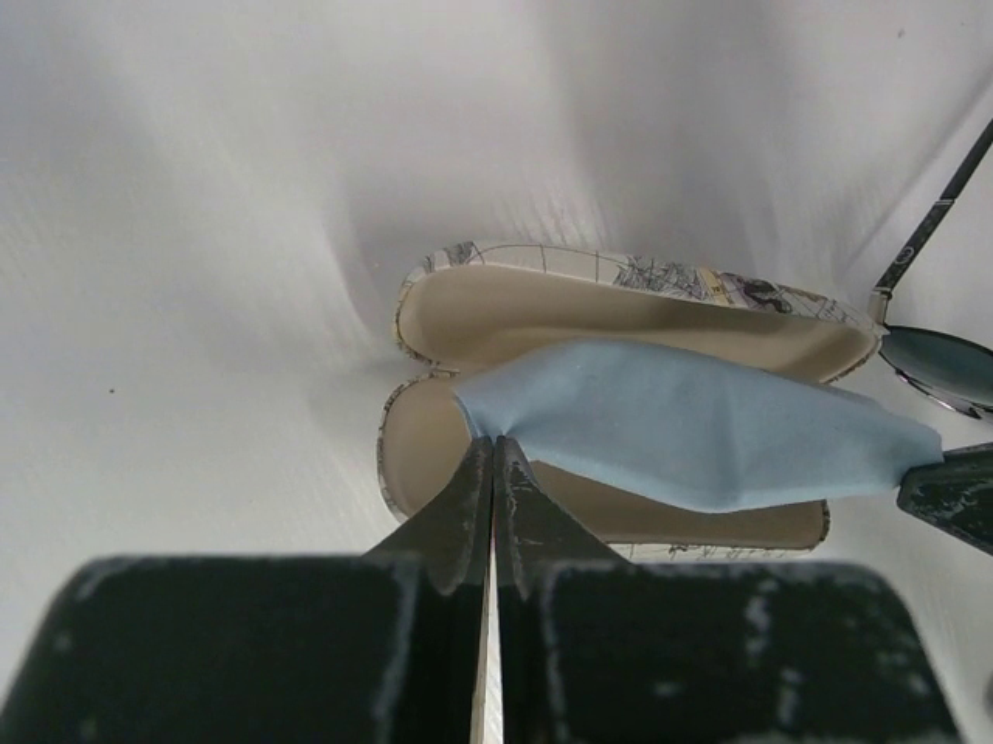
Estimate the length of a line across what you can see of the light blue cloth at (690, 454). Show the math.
Real size ≈ 4.2 cm
Endpoints: (677, 506), (714, 359)
Size in the image = √((714 − 677)² + (506 − 359)²) = 152 px
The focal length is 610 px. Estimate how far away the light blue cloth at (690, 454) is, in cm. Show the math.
Distance from the camera = focal length × real size ÷ size in the image = 610 × 4.2 ÷ 152 = 16.9 cm
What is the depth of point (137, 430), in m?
0.190
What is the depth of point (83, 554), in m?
0.195
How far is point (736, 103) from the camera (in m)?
0.217
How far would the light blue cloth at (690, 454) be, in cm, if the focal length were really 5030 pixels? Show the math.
Distance from the camera = focal length × real size ÷ size in the image = 5030 × 4.2 ÷ 152 = 139.0 cm
